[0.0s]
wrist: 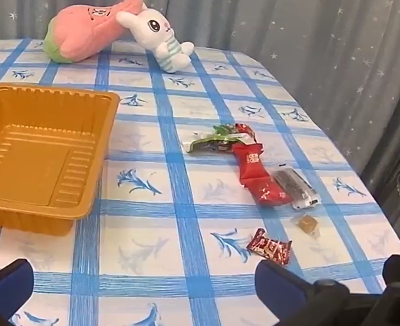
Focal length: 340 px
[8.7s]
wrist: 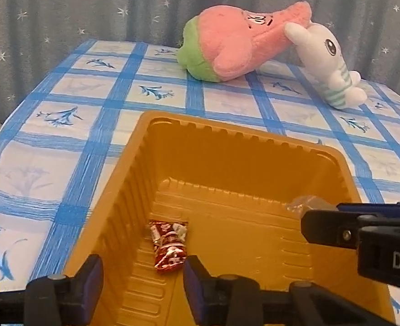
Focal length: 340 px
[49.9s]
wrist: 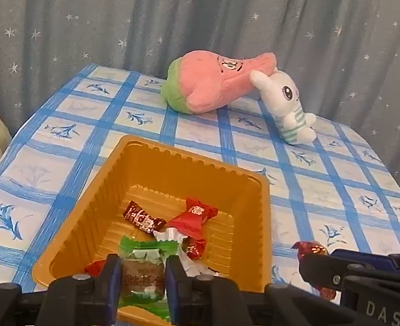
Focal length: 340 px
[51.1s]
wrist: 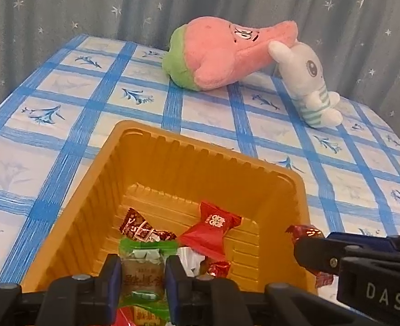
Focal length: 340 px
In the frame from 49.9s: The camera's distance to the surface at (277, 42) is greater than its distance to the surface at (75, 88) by 161 mm.
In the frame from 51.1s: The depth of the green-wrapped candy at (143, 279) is 136 mm.
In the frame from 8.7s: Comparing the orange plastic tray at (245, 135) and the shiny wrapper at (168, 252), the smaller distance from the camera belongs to the shiny wrapper.
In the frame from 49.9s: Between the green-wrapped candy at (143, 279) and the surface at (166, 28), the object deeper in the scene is the surface at (166, 28).
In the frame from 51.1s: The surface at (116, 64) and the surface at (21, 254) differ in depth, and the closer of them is the surface at (21, 254).
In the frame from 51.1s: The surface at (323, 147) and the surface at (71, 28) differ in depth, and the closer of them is the surface at (323, 147).
